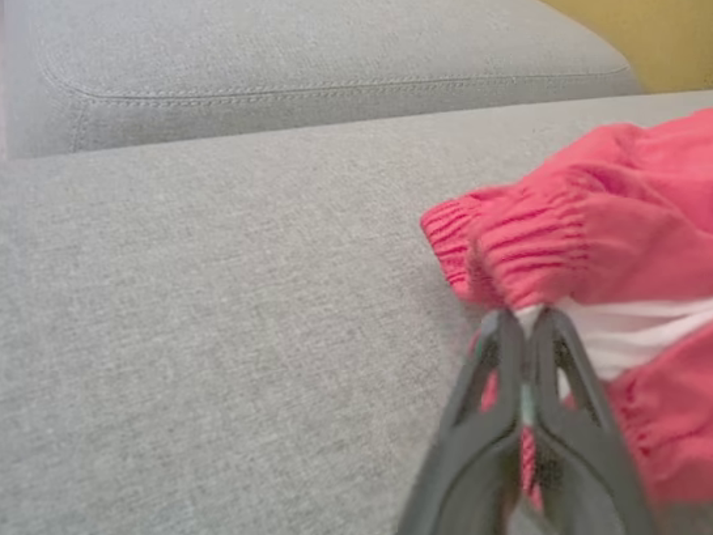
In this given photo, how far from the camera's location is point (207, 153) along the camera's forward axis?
319mm

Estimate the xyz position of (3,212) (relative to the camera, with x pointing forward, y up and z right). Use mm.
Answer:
(268, 20, -125)

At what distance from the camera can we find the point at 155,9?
0.557 m

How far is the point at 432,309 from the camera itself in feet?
0.692

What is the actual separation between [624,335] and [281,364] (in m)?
0.102

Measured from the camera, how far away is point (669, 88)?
0.669 metres

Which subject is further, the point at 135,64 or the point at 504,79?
the point at 504,79

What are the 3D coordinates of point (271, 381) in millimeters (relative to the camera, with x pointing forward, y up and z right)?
(185, -31, -22)

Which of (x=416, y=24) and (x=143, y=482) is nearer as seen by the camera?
(x=143, y=482)

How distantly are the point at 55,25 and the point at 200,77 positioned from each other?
14.7cm

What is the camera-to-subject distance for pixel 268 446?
167mm

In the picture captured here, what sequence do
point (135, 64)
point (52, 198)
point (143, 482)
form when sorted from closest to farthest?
point (143, 482), point (52, 198), point (135, 64)

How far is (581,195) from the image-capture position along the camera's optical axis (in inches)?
5.31

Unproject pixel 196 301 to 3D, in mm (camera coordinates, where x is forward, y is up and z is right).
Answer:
(216, -11, -47)

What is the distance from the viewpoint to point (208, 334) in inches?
7.97

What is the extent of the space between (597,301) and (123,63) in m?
0.454

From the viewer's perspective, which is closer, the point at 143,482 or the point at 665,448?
the point at 665,448

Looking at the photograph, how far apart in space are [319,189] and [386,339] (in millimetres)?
104

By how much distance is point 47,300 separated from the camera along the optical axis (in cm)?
21.7

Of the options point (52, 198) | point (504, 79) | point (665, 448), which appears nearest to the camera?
point (665, 448)

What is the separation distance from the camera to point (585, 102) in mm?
410

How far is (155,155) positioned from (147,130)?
0.178 meters

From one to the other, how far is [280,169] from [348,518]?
0.607ft
